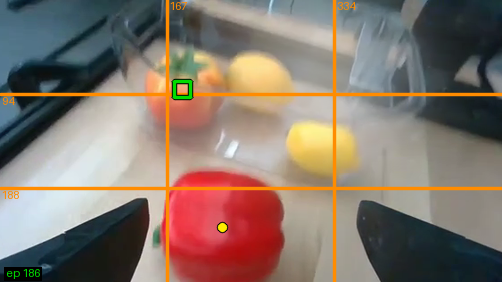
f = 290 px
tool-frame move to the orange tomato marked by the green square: left: 5.0cm / up: 2.9cm / forward: 17.1cm
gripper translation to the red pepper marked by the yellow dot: left: 1.2cm / down: 3.7cm / forward: 5.0cm
